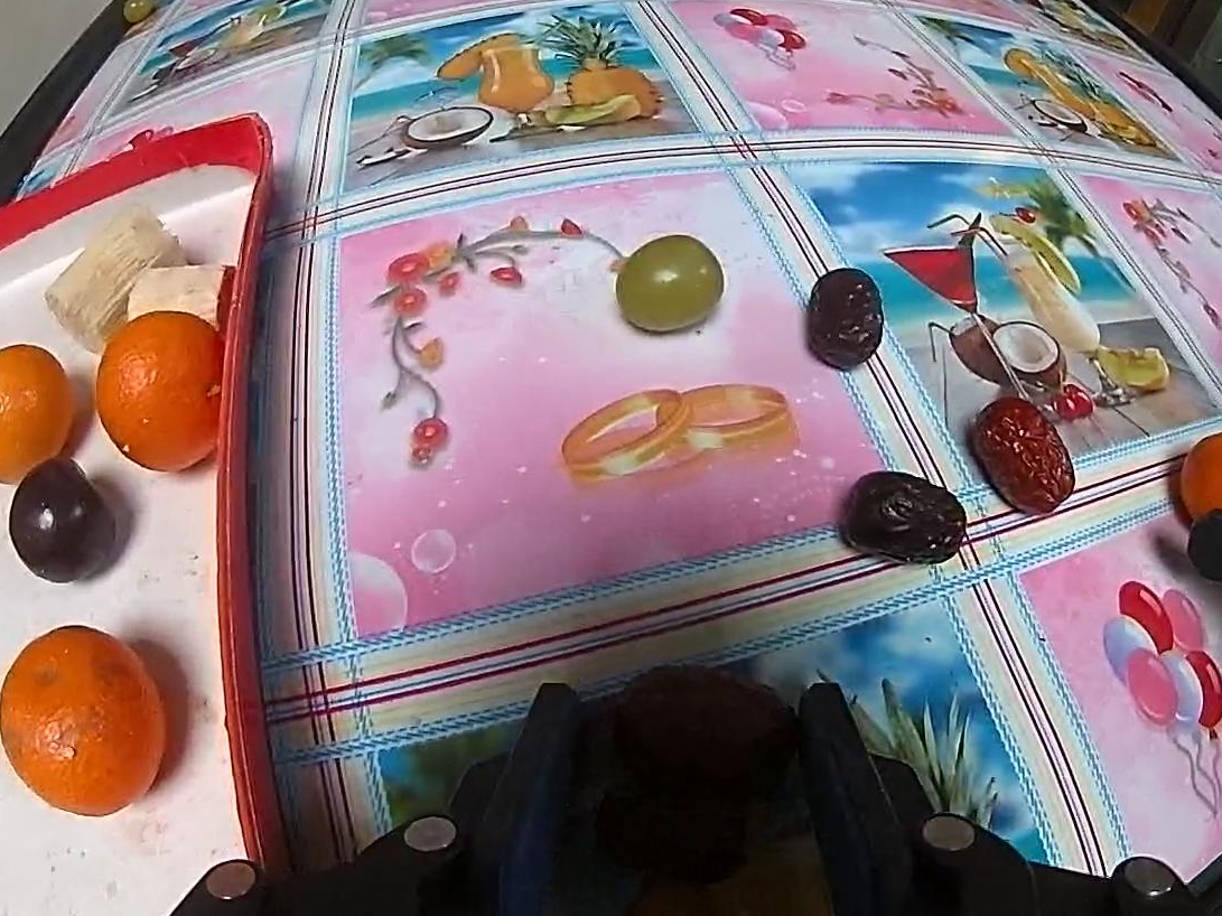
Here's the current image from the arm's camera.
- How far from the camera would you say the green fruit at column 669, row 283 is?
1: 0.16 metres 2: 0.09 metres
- 1
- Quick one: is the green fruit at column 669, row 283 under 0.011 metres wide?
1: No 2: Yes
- 1
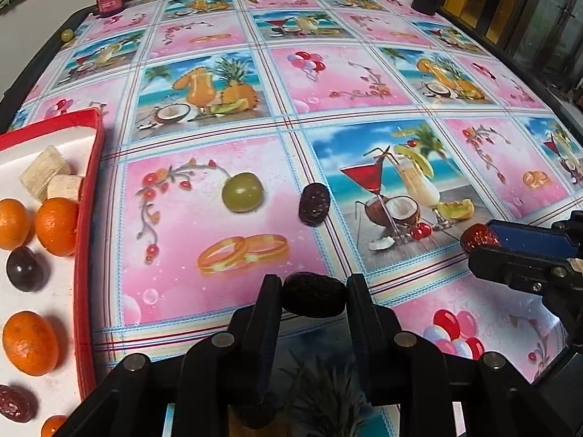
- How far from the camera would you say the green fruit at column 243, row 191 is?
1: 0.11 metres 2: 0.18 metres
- 2
